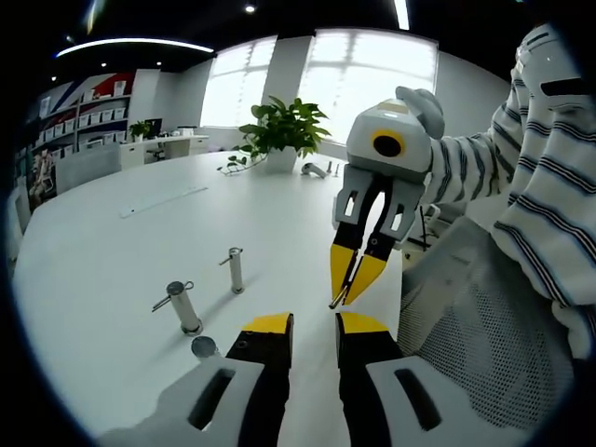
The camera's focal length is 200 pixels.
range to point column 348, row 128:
90 inches
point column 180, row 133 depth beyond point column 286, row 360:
106 inches
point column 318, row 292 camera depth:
11 inches
